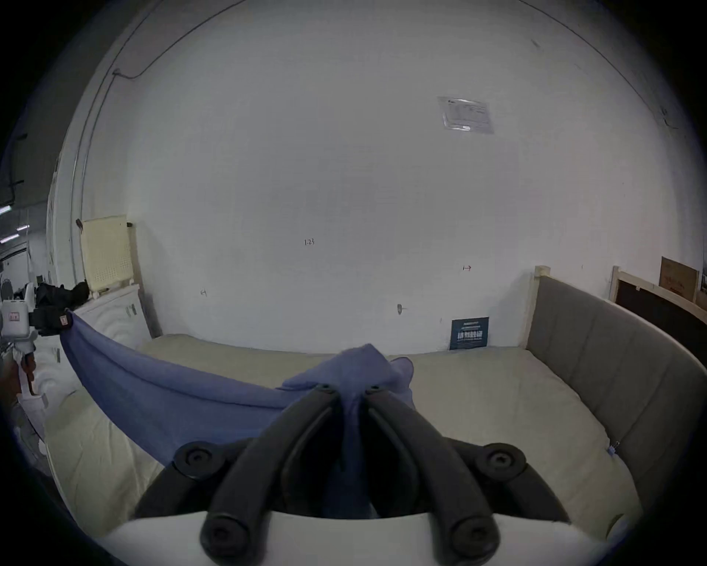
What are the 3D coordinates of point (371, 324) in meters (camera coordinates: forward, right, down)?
(0.849, 0.075, 0.170)

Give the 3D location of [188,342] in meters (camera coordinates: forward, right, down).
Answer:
(0.924, -0.939, 0.338)

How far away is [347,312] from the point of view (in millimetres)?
850

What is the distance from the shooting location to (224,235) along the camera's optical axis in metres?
0.844

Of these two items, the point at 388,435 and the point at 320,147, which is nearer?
the point at 388,435

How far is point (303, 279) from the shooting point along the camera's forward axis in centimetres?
84.2

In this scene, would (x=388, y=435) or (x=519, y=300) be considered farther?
(x=519, y=300)

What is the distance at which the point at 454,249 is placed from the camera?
29.16 inches

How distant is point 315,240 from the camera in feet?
2.623

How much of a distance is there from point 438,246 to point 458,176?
28.9 cm

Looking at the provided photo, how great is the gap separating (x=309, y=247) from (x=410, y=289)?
1.408ft

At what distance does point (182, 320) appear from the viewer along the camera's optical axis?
39.88 inches

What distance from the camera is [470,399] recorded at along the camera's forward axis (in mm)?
496

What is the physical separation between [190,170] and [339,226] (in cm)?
89.7

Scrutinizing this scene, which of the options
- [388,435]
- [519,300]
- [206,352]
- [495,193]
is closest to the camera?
[388,435]

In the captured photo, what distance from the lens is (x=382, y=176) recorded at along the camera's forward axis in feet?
2.335

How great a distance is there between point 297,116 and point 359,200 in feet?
1.550

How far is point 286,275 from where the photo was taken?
2.779 ft

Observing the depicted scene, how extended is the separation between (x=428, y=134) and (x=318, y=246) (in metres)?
0.625

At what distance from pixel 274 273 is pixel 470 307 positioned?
2.739 ft

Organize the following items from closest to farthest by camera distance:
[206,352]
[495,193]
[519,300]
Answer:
[495,193]
[519,300]
[206,352]

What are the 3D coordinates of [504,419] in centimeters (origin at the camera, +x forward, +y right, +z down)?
(38.2, 40.0, 36.2)
